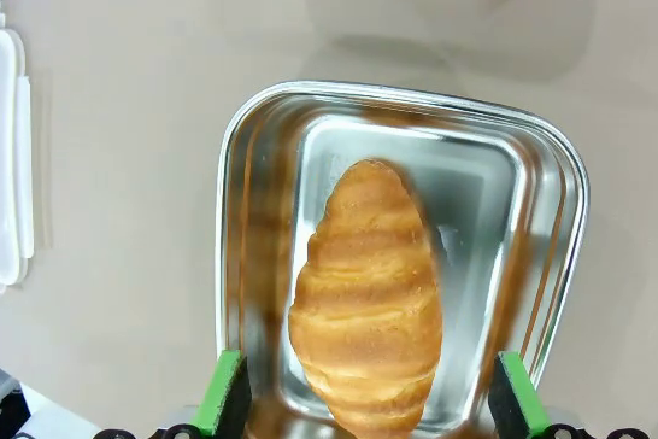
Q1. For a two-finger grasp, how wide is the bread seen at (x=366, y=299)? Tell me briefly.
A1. 64 millimeters, roughly.

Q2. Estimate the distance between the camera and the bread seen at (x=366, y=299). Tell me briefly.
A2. It's 168 millimeters away.

